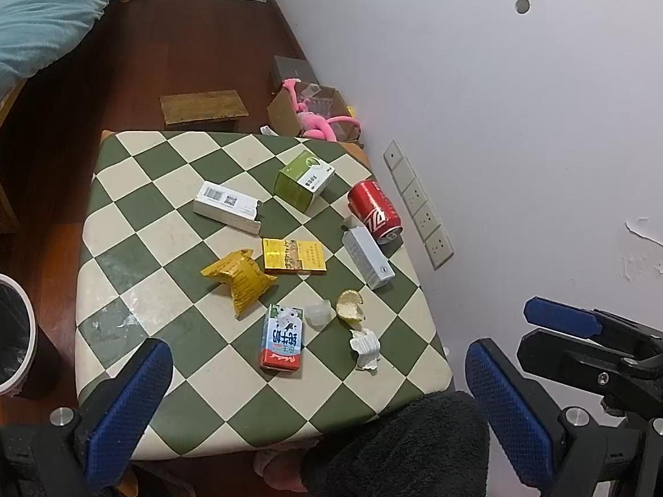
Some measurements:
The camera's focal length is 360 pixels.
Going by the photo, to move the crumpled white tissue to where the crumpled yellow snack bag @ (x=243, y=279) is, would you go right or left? left
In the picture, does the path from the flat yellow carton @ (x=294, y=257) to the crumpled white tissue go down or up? down
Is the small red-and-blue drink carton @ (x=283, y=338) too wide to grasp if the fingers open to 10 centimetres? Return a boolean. False
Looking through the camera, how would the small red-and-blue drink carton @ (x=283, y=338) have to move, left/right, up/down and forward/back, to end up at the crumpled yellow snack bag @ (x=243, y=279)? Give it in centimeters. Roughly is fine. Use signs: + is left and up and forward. (+6, +8, +1)
